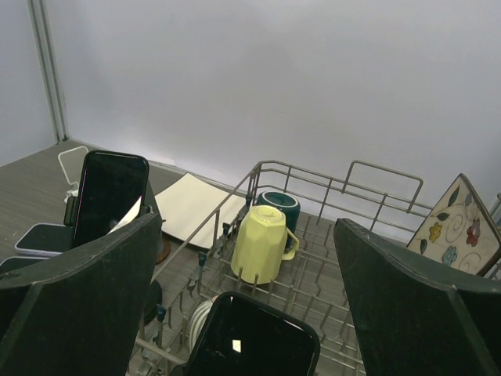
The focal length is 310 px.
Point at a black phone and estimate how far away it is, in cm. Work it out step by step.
Pixel: (249, 338)
Edge pixels: (200, 334), (316, 334)
Span in the image = 316 − 200 = 116 px
Actual span ≈ 7.6 cm
Distance = focal length × actual span / span in the image = 310 × 7.6 / 116 = 20.3 cm
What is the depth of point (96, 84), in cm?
85.6
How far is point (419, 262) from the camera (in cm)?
8.9
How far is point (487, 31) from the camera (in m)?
0.53
